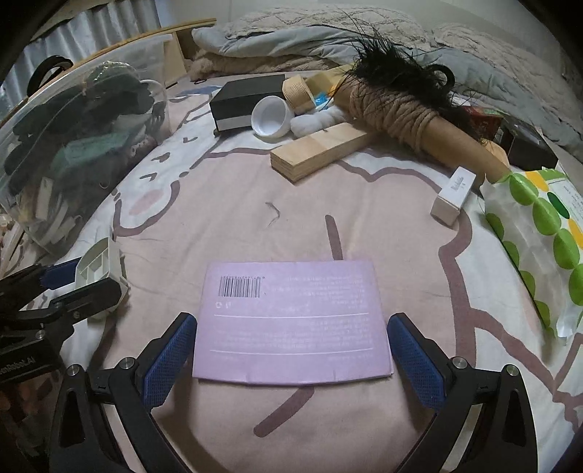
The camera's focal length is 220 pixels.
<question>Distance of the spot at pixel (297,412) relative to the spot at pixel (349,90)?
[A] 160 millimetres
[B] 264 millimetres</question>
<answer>B</answer>
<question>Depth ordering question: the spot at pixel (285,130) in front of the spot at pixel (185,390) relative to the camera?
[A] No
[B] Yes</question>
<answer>A</answer>
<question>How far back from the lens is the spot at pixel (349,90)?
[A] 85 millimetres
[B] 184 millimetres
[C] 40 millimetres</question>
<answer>B</answer>
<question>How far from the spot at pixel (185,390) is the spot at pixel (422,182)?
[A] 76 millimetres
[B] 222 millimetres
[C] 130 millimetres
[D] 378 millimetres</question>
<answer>B</answer>
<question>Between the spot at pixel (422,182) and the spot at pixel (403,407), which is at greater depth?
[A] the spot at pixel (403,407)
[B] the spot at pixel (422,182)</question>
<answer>B</answer>
